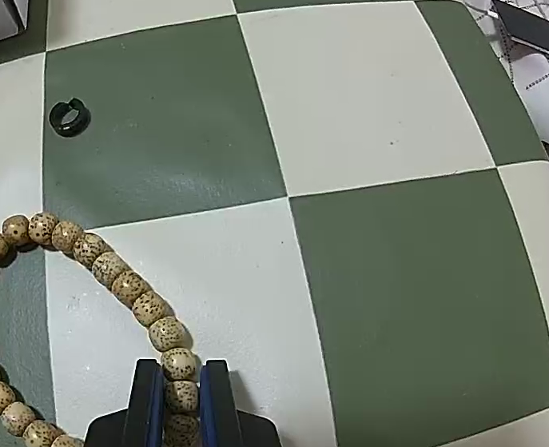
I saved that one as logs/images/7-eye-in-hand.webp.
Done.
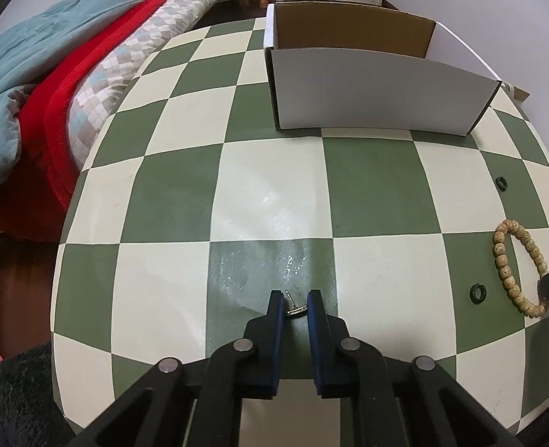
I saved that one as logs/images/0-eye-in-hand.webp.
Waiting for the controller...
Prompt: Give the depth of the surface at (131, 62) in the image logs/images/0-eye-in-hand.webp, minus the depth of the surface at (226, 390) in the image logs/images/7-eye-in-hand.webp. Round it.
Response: 8 in

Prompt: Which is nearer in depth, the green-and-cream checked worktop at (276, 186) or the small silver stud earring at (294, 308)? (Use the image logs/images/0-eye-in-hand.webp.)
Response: the small silver stud earring

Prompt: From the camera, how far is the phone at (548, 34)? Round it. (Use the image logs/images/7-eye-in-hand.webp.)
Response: 20 in

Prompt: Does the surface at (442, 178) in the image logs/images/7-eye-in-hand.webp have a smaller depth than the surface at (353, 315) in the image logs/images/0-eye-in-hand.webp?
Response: nope

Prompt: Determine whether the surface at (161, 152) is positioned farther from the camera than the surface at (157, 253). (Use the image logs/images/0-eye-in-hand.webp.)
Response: yep

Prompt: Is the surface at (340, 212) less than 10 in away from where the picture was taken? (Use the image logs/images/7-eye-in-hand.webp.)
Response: yep

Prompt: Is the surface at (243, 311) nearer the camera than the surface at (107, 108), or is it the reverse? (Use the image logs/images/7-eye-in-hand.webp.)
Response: the surface at (243, 311)

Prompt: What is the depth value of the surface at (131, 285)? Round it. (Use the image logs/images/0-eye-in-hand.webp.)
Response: 6 in

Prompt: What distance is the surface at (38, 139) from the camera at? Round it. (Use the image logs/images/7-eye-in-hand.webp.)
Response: 6 in

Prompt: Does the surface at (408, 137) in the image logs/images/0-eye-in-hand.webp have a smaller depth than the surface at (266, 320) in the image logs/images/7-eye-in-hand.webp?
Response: nope

